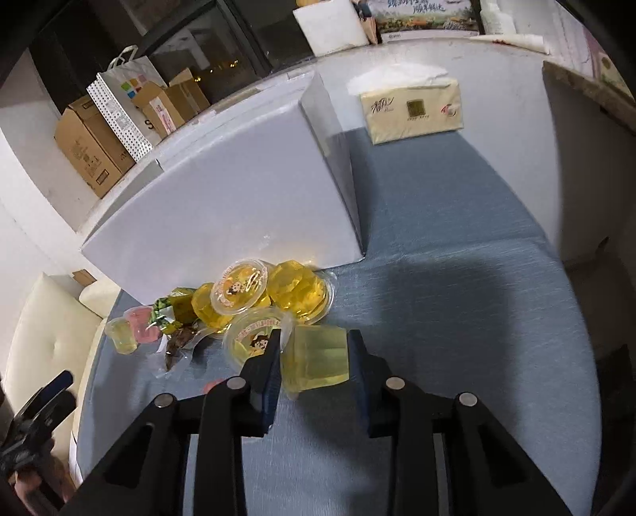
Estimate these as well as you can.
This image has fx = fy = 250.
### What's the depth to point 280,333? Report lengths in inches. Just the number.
4.6

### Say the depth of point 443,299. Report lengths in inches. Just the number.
5.4

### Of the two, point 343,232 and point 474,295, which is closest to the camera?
point 474,295

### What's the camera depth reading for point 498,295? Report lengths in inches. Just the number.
4.8

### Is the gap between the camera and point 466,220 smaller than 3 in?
no

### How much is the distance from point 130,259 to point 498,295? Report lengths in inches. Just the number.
12.1

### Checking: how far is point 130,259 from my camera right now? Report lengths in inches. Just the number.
7.5

